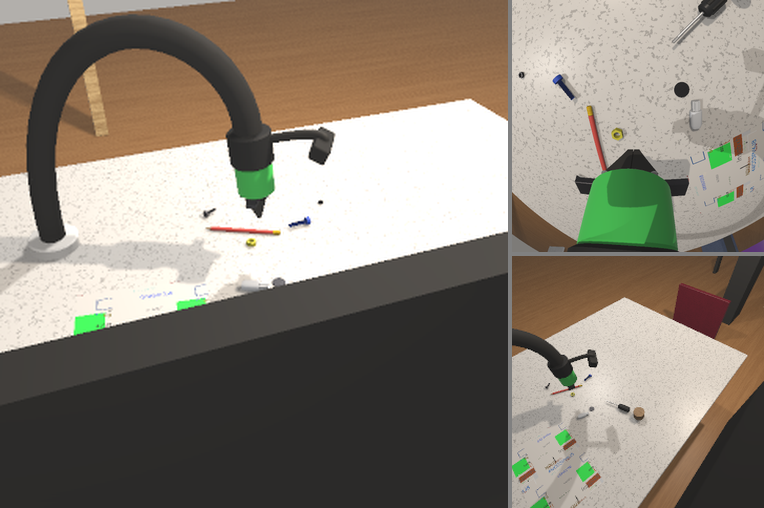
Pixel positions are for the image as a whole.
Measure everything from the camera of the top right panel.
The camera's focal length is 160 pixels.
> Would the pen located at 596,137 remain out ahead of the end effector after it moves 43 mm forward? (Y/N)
Y
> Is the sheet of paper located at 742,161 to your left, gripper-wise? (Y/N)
N
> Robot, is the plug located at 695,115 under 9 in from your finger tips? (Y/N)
Y
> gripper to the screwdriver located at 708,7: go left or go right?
right
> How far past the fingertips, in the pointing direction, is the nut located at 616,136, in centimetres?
7.6
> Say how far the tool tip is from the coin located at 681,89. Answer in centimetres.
11.3
